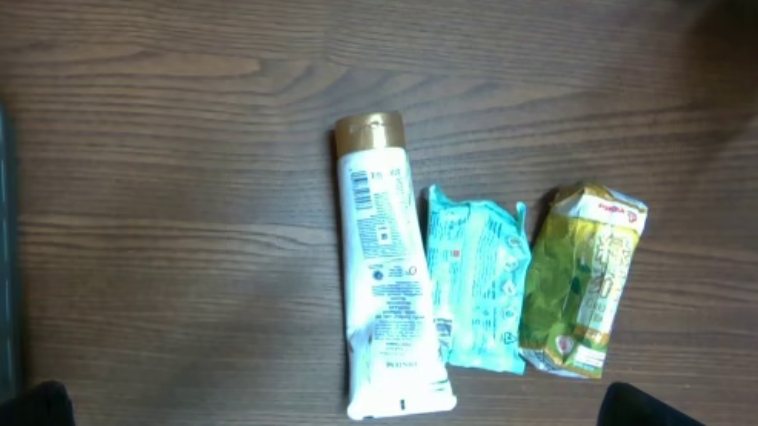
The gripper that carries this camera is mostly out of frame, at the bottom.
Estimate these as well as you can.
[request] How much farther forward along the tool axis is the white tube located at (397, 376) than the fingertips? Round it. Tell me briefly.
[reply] Approx. 19 centimeters.
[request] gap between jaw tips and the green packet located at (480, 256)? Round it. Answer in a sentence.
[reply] The gap is 29 centimeters.
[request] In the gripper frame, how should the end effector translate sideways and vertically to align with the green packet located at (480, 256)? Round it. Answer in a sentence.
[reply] Go 11 centimeters right and 10 centimeters down.
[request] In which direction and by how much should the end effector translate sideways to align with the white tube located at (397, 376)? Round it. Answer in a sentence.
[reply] I'd say 5 centimeters right.
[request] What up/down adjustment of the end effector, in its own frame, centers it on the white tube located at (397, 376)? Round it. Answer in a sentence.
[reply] Move 17 centimeters down.
